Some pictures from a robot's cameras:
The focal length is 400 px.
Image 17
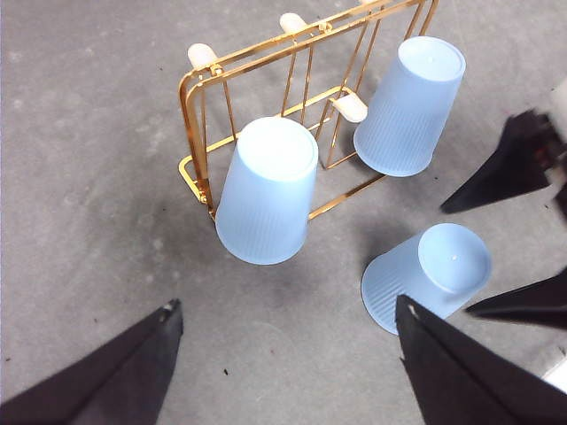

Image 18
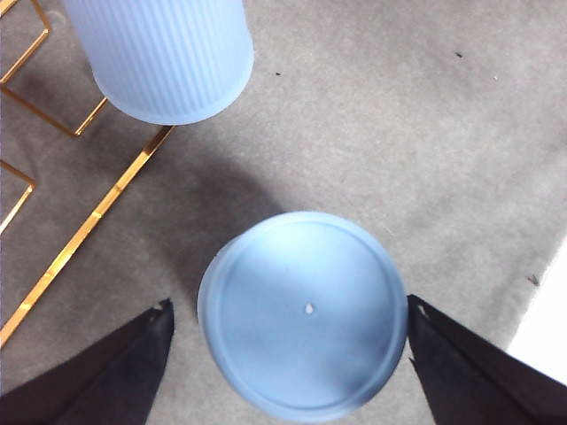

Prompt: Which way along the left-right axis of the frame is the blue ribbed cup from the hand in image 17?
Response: right

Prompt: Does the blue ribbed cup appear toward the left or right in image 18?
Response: left

